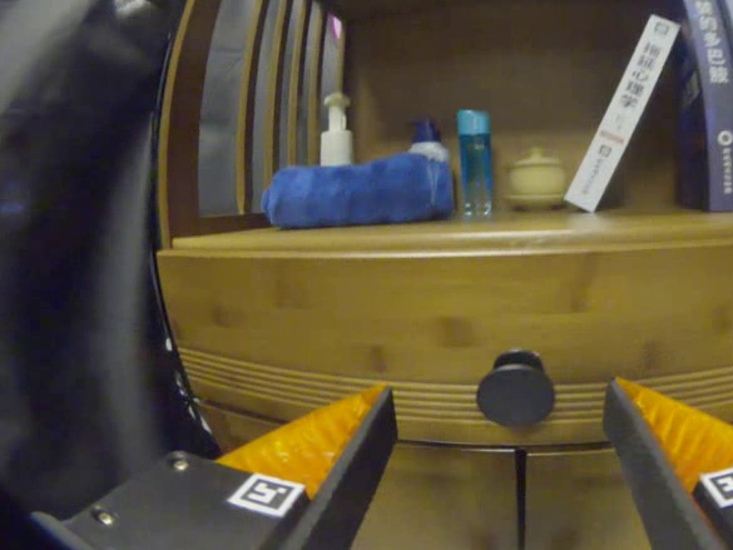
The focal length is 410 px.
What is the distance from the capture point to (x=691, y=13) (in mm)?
206

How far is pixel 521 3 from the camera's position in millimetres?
462

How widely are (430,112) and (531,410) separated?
510 millimetres

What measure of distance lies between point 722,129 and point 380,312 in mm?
323

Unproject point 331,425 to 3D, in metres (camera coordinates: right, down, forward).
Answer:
(-0.015, 0.056, 0.129)

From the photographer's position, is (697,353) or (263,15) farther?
(263,15)

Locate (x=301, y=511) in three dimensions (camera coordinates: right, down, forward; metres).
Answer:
(-0.020, 0.062, 0.079)

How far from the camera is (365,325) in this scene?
24.8cm

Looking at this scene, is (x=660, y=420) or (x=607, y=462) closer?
(x=660, y=420)

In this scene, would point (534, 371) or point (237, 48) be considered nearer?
point (534, 371)

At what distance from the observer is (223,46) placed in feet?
2.144

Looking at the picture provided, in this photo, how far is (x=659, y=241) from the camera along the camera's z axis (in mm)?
179

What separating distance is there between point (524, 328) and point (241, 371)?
0.691 feet

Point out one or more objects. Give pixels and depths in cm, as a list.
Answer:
- white book [620,113]: 31.1 cm
- countertop [717,228]: 16.5 cm
- blue bottle [474,163]: 47.1 cm
- round black knob [515,389]: 19.3 cm
- white pump bottle [336,132]: 51.7 cm
- small beige jar [536,178]: 42.0 cm

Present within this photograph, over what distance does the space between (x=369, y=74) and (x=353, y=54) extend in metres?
0.054

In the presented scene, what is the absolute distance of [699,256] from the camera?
0.538ft

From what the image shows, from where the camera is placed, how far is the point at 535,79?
0.487 meters

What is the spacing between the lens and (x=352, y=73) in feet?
1.927
